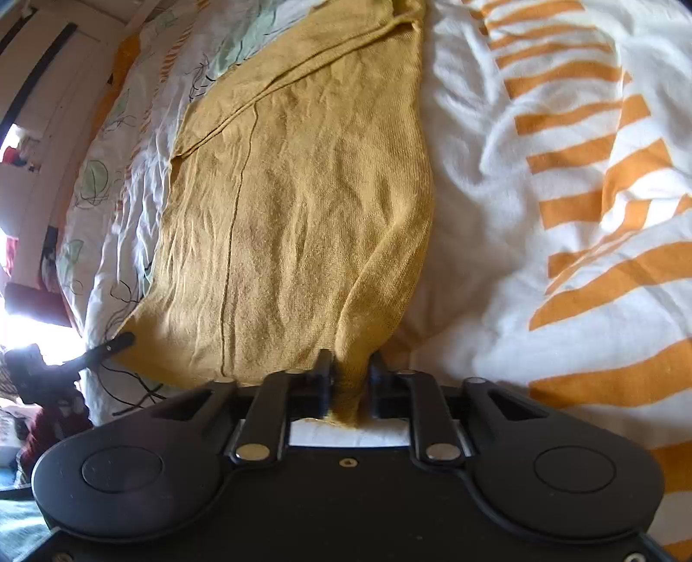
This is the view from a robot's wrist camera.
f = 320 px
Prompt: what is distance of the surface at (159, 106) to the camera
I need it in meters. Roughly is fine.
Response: Approximately 0.63 meters.

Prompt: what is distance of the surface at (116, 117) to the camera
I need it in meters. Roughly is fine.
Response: Approximately 0.73 meters.

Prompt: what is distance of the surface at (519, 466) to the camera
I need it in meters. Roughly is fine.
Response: Approximately 0.05 meters.

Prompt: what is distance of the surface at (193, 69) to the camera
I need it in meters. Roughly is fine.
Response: Approximately 0.57 meters.

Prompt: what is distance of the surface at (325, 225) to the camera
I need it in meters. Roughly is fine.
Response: Approximately 0.22 meters.

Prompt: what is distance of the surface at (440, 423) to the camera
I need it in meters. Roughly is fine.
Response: Approximately 0.07 meters.

